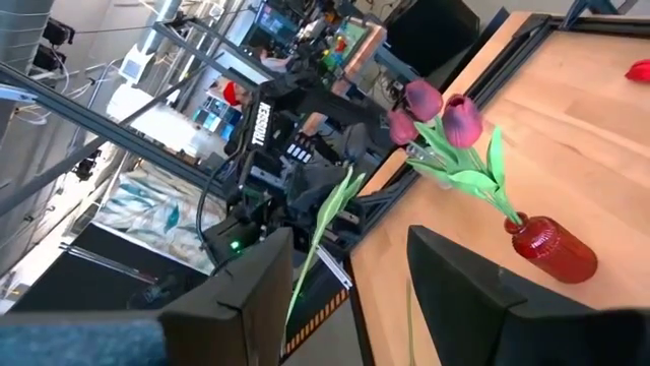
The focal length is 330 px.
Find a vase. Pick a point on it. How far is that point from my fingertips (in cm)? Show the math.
Where the fingertips would meet: pixel (355, 236), depth ≈ 10.9 cm
Vase: pixel (544, 243), depth ≈ 38.4 cm
Ahead = object depth - fingertip depth = 38.4 - 10.9 = 27.5 cm
Right of the fingertips ≈ 25.1 cm
Down from the fingertips ≈ 5.6 cm
Distance = √(ahead² + right² + down²) = √(27.5² + 25.1² + 5.6²) = 37.7 cm
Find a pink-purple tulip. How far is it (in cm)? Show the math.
Position in the image: (404, 133)
Edges: (401, 109), (405, 144)
Size in pixels = √((405 - 401)² + (144 - 109)²) = 35 px
Physical size ≈ 4.2 cm
Depth = focal length × physical size / size in pixels = 330 × 4.2 / 35 = 39.6 cm
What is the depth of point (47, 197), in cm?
380.6
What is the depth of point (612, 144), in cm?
46.6
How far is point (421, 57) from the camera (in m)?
2.767
